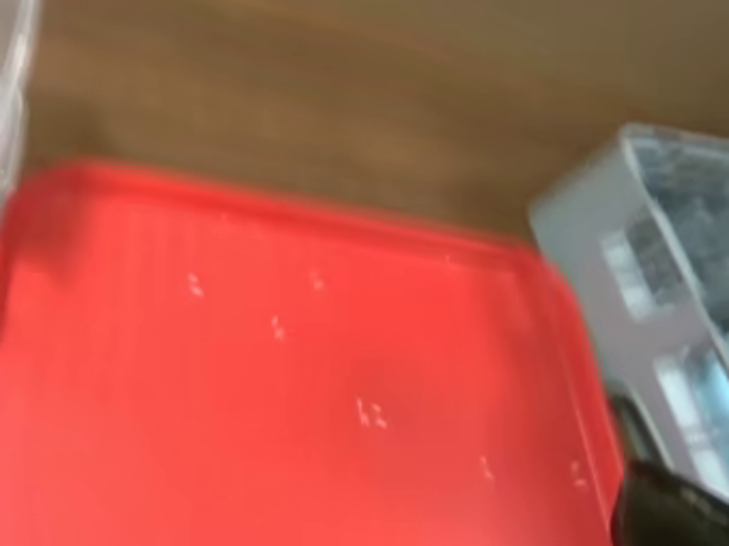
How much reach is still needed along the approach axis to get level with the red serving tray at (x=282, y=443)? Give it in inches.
Depth-wise, along the approach, the red serving tray at (x=282, y=443) lies in front of the fingers by 9.3 in.
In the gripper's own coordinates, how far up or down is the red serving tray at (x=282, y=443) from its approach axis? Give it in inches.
The up/down move of the end effector in its own frame that lines it up with the red serving tray at (x=282, y=443) is 8.0 in down.
